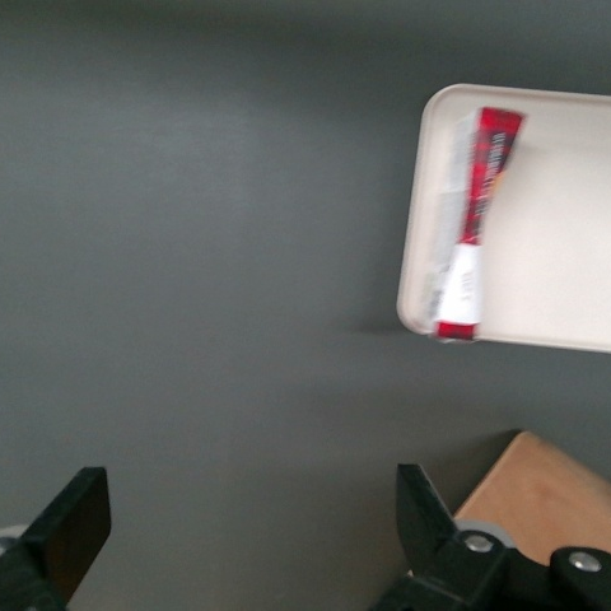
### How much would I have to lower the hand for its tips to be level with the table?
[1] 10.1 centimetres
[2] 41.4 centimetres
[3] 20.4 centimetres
2

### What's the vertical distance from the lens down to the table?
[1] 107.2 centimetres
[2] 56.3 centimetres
2

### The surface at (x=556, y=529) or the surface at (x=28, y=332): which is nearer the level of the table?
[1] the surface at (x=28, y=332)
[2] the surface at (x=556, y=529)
1

